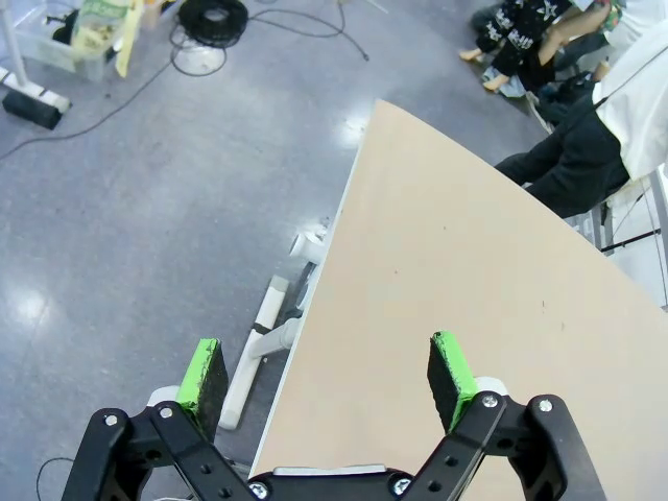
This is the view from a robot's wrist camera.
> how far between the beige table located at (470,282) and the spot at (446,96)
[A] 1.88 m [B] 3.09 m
[A] 1.88 m
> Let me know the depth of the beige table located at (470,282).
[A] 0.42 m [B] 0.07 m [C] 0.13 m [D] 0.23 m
[A] 0.42 m
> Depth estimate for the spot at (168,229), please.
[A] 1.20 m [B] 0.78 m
[A] 1.20 m
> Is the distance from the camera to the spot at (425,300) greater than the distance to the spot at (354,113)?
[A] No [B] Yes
[A] No
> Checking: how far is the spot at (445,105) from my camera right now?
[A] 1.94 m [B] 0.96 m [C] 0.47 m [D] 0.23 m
[A] 1.94 m
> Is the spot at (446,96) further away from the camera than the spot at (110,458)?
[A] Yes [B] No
[A] Yes
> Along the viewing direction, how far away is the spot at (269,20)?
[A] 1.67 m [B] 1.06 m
[A] 1.67 m
